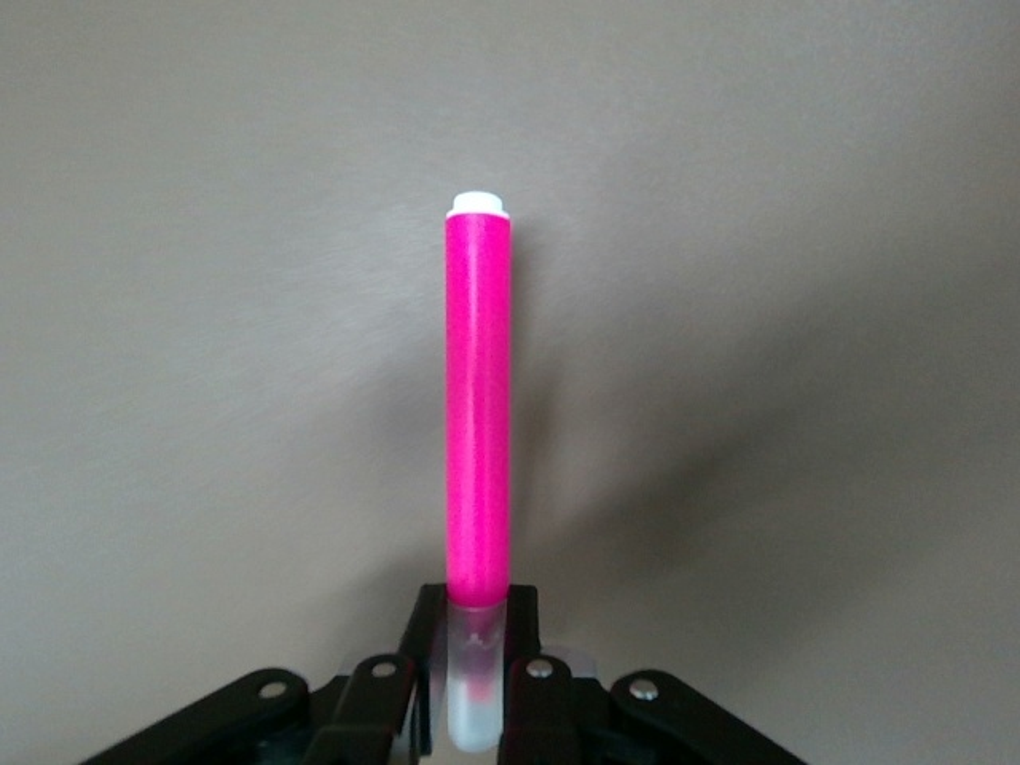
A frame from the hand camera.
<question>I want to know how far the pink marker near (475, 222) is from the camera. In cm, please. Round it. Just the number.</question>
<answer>13</answer>
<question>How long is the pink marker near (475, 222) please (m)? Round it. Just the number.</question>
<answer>0.09</answer>
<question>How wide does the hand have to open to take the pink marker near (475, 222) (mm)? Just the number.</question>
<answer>14</answer>
